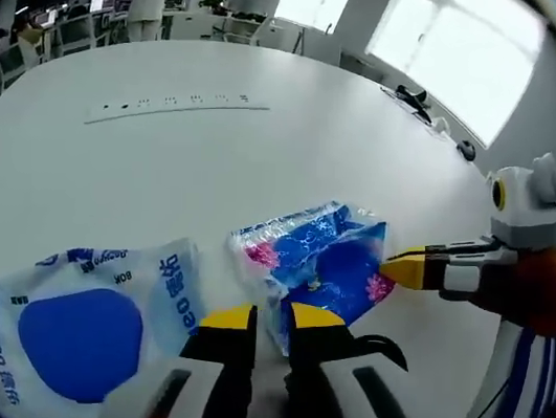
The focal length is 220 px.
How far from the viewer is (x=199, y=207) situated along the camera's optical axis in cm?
18.2

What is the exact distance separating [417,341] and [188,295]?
0.705 feet

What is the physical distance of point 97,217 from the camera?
14.0cm

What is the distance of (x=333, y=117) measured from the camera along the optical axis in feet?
1.352

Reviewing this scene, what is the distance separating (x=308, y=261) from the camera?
0.478 feet

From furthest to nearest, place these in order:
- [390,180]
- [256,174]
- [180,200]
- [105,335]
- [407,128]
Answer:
[407,128] > [390,180] > [256,174] > [180,200] > [105,335]

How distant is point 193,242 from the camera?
0.160m

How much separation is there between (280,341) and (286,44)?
356.5 centimetres

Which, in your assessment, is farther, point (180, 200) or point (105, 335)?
point (180, 200)

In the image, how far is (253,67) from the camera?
491 mm

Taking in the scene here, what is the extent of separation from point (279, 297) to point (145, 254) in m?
0.094

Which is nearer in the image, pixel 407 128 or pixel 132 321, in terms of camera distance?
pixel 132 321

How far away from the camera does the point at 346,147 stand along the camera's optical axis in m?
0.341

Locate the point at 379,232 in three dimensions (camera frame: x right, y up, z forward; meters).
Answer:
(0.096, -0.022, 0.192)

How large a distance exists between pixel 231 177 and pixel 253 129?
0.344 ft

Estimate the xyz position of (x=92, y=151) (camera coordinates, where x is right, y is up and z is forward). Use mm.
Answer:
(-206, 64, 175)

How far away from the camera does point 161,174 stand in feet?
0.623

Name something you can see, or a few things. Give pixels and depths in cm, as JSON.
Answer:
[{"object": "white table", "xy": [193, 168], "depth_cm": 20.7}, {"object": "socket strip", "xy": [177, 106], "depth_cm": 27.1}]
